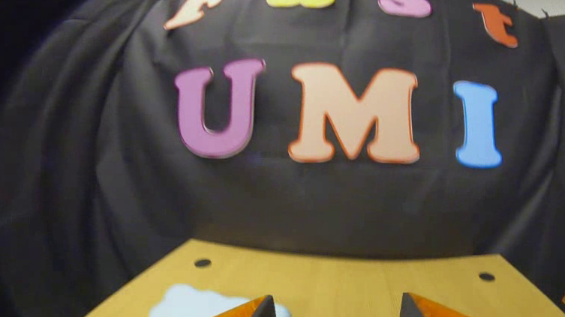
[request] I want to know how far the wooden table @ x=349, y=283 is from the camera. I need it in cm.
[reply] 50.6 cm.
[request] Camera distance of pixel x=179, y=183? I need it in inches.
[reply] 30.7 in.
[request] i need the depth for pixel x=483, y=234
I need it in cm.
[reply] 55.2 cm.
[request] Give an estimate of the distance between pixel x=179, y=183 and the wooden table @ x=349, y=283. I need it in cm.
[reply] 64.3 cm.
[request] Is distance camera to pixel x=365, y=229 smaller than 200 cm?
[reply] Yes.
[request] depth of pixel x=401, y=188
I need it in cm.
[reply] 60.9 cm.
